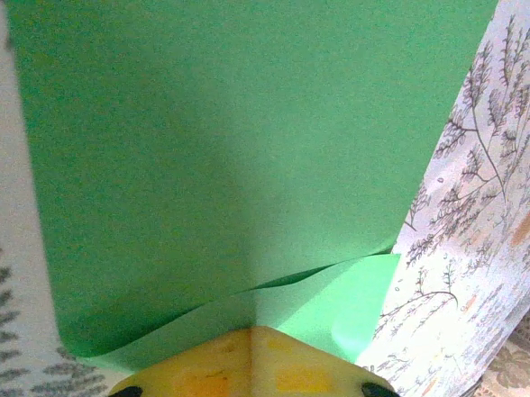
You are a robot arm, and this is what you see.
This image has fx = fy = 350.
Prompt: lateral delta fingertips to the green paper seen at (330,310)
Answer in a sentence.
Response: Taken left-right from the claw, the green paper seen at (330,310) is located 2.6 cm right.

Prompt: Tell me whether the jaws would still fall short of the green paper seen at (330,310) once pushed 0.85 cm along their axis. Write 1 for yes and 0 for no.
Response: 1

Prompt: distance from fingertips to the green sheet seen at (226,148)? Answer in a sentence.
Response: From the end effector fingertips to the green sheet seen at (226,148) it is 5.7 cm.

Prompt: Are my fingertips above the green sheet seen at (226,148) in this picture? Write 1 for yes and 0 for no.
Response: 0.

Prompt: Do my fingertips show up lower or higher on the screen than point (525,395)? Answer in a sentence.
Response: The fingertips are higher in the photo.

